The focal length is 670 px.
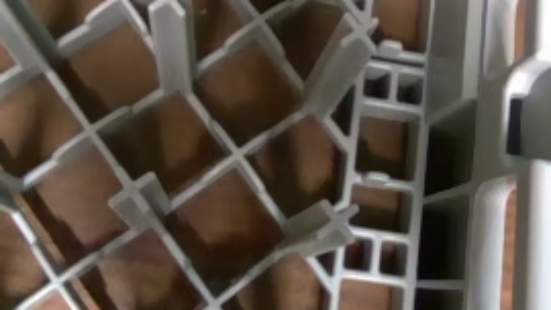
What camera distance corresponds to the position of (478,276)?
0.20 metres

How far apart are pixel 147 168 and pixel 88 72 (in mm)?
46

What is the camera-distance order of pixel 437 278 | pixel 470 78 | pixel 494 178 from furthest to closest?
pixel 437 278 → pixel 470 78 → pixel 494 178

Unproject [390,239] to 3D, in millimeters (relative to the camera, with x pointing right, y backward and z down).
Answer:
(43, -248, 31)

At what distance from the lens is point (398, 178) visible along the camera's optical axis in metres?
0.26

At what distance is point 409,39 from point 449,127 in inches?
2.09

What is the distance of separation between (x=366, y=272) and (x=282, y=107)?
0.07 meters

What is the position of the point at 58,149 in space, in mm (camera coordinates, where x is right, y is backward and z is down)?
(-77, -239, -2)

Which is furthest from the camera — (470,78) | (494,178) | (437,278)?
(437,278)

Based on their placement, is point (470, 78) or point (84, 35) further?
point (84, 35)

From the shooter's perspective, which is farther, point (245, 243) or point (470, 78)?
point (245, 243)

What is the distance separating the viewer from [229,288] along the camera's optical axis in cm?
23.7

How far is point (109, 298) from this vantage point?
25.0 cm

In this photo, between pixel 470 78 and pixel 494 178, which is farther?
pixel 470 78

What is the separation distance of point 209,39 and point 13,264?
0.368 feet

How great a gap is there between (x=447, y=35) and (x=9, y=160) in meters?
0.17

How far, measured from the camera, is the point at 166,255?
254mm

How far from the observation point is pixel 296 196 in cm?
25.9

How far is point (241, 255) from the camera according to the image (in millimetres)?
255

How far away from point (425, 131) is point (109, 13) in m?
0.13

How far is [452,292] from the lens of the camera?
22.2 centimetres

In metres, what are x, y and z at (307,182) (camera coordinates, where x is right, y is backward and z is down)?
(0.013, -0.260, 0.010)

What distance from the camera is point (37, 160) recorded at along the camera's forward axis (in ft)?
0.84
